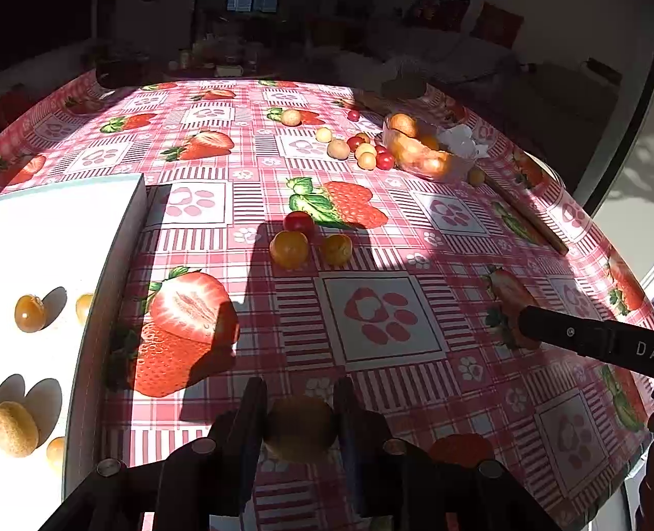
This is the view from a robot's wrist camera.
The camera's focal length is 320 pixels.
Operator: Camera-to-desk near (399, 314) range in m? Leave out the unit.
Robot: 0.195
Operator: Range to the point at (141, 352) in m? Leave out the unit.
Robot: 0.139
